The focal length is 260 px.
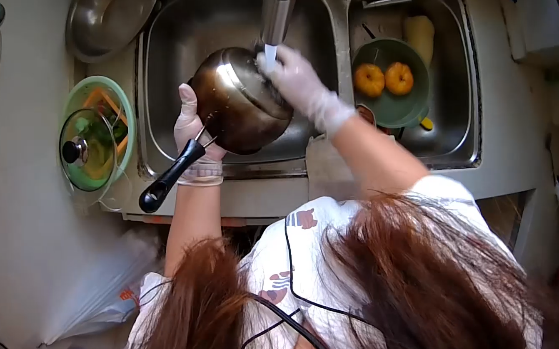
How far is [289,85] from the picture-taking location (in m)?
0.343

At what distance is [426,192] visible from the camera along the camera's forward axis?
0.262 meters

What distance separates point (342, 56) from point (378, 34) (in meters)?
0.226

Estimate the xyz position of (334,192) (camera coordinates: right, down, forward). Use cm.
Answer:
(10.0, 3.3, 46.4)

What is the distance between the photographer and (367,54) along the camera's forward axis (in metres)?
0.934

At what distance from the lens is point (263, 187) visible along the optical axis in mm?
486

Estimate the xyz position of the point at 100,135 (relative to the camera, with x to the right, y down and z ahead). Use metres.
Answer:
(-0.375, -0.076, 0.438)

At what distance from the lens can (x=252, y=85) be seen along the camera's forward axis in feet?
1.096

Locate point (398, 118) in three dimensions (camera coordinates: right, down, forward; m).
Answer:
(0.288, -0.131, 0.558)

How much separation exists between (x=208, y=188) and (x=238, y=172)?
0.303m

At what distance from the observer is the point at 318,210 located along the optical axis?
1.093 ft

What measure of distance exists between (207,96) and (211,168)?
100 millimetres

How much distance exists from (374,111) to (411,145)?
136 mm

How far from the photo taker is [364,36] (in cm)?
56.6

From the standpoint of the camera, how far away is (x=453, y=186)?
27.1cm

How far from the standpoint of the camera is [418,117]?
1.752 feet
